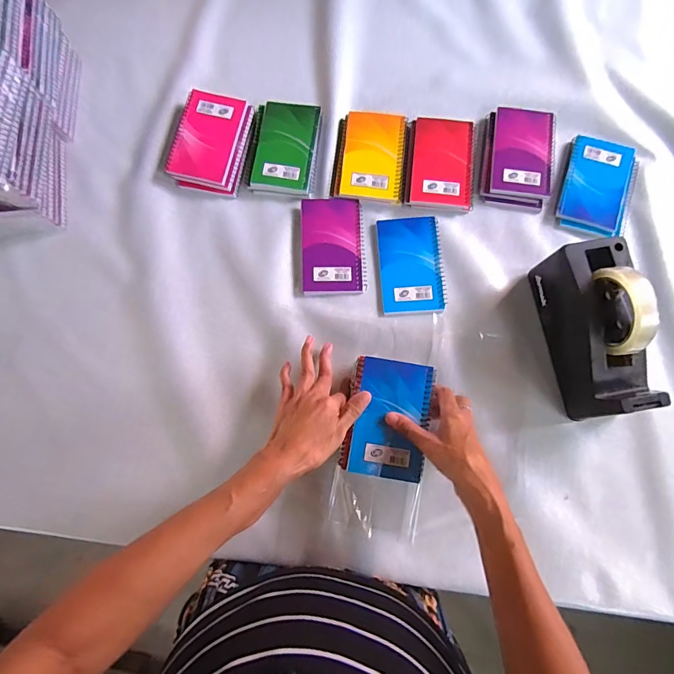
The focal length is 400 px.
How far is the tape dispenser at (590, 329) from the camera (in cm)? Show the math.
Edge pixels: (577, 242), (624, 414)
True size ≈ 20.7 cm
Size in the image = sqrt((624 - 577)^2 + (414 - 242)^2) = 178 px
Depth = focal length * true size / size in the image = 400 * 20.7 / 178 = 46.5 cm
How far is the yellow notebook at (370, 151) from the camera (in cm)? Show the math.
Edge pixels: (371, 111), (371, 201)
True size ≈ 12.5 cm
Size in the image = 201 - 111 = 90 px
Depth = focal length * true size / size in the image = 400 * 12.5 / 90 = 55.6 cm
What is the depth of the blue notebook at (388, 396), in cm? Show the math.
Edge pixels: (398, 361), (379, 478)
True size ≈ 13.4 cm
Size in the image = sqrt((398 - 379)^2 + (478 - 361)^2) = 119 px
Depth = focal length * true size / size in the image = 400 * 13.4 / 119 = 45.0 cm
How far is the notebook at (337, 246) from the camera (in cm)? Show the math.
Edge pixels: (333, 198), (333, 294)
True size ≈ 13.0 cm
Size in the image = 294 - 198 = 96 px
Depth = focal length * true size / size in the image = 400 * 13.0 / 96 = 54.2 cm
